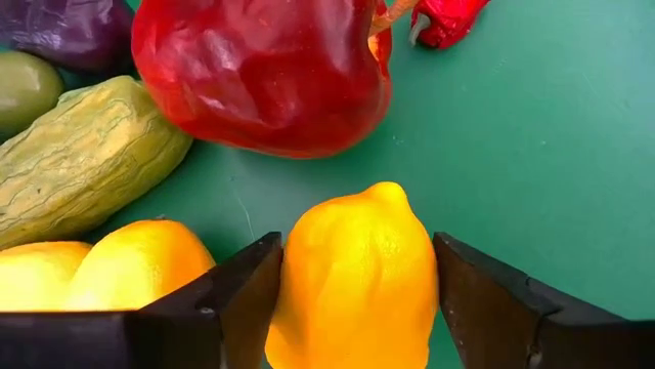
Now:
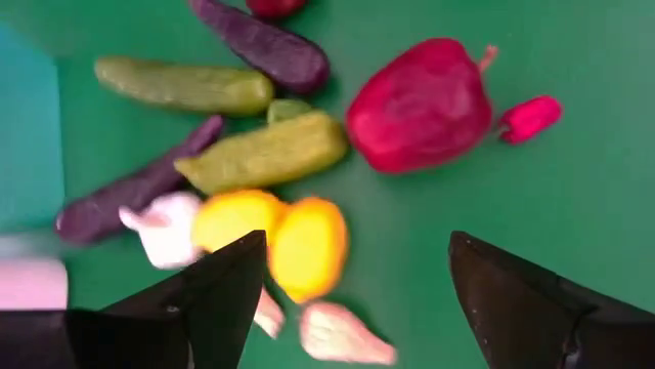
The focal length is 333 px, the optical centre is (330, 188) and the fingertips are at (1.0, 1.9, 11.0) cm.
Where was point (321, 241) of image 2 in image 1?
[135, 283]
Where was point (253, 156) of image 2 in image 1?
[5, 179]
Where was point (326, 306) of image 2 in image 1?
out of view
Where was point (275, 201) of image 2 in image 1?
[74, 249]
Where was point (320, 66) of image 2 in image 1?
[113, 14]
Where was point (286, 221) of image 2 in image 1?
[76, 274]
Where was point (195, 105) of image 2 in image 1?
out of view
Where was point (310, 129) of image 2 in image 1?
[102, 105]
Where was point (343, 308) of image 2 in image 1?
out of view
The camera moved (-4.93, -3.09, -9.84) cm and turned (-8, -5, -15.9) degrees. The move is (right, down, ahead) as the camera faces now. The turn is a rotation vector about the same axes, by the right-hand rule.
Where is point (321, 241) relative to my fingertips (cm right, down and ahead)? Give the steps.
In image 1: (135, 283)
Lens distortion: small
Corrected for the turn = (135, 283) rotated by (8, 5, 15.9) degrees = (164, 183)
Parallax in x = 164 - 321 = -157 px
Pixels from centre = 164 - 330 = -166 px
Depth = (focal length × move right - pixels from centre × move ahead) / parallax = (333 × (-4.93) - (-166) × (-9.84)) / (-157) = (-1641.69 - 1633.44) / (-157) = -3275.13 / (-157) = 20.9 cm
Right of the camera = (x - centre x) × depth / focal length = (321 - 330) × 20.9 / 333 = -0.6 cm
Down from the camera = (y - centre y) × depth / focal length = (241 - 188) × 20.9 / 333 = 3.3 cm
From the fingertips = (right, down, depth) - fingertips = (-0.6, 3.3, 20.9) - (1.0, 1.9, 11.0) = (-1.6, 1.4, 9.9) cm
Is that point where the fingertips would close? no
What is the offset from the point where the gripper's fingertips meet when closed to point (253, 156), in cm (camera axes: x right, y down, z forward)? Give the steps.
In image 1: (5, 179)
Lens distortion: small
Corrected for the turn = (5, 179) rotated by (8, 5, 15.9) degrees = (68, 54)
Parallax in x = 68 - 253 = -185 px
Pixels from centre = 68 - 330 = -262 px
Depth = (focal length × move right - pixels from centre × move ahead) / parallax = (333 × (-4.93) - (-262) × (-9.84)) / (-185) = (-1641.69 - 2578.08) / (-185) = -4219.77 / (-185) = 22.8 cm
Right of the camera = (x - centre x) × depth / focal length = (253 - 330) × 22.8 / 333 = -5.3 cm
Down from the camera = (y - centre y) × depth / focal length = (156 - 188) × 22.8 / 333 = -2.2 cm
From the fingertips = (right, down, depth) - fingertips = (-5.3, -2.2, 22.8) - (1.0, 1.9, 11.0) = (-6.3, -4.1, 11.8) cm
Is that point where the fingertips would close? no
